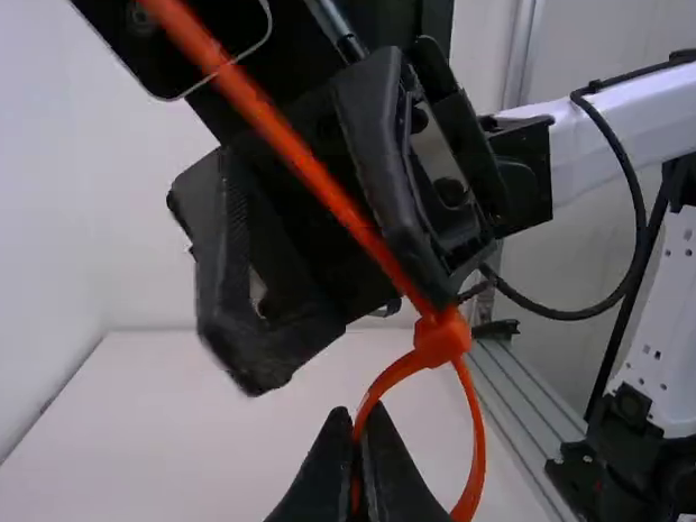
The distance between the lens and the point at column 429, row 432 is 0.647 m.
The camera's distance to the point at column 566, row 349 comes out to 1.065 m.
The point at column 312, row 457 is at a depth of 0.068 m.
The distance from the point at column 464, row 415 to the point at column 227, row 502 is 0.373 m.
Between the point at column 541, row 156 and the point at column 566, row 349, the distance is 0.975 m.
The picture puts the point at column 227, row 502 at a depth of 0.515 m.
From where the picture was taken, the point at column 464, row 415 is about 0.689 m away.
